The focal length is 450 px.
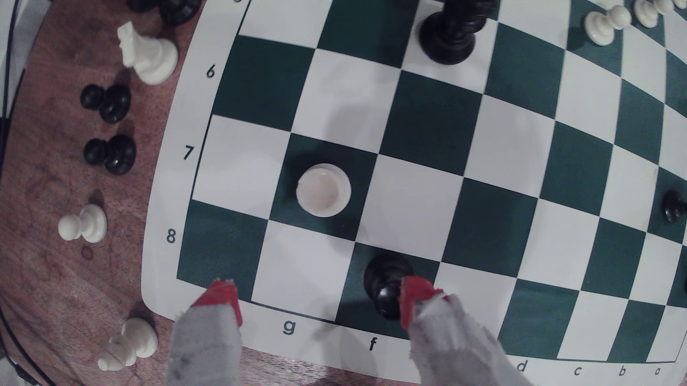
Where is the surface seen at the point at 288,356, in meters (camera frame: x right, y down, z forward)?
(-0.031, 0.066, 0.175)

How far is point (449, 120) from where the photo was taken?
17.1cm

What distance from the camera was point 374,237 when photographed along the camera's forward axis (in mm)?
173

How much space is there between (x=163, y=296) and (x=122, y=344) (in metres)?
0.032

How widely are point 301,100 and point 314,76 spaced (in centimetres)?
1.1

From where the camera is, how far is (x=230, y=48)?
168mm

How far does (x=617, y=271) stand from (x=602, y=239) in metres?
0.020

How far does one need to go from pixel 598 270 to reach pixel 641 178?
0.167 ft

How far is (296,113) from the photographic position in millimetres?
170

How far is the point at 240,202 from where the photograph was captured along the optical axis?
0.172m

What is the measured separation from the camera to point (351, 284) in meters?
0.174

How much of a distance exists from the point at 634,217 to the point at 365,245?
130 mm

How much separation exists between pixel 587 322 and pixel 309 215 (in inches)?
5.41

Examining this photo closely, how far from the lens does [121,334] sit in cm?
16.5

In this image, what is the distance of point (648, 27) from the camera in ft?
0.545

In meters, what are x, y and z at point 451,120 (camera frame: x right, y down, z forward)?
(0.036, -0.032, 0.171)

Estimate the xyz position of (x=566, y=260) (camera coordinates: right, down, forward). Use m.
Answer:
(0.090, 0.026, 0.175)

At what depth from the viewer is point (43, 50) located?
0.548ft
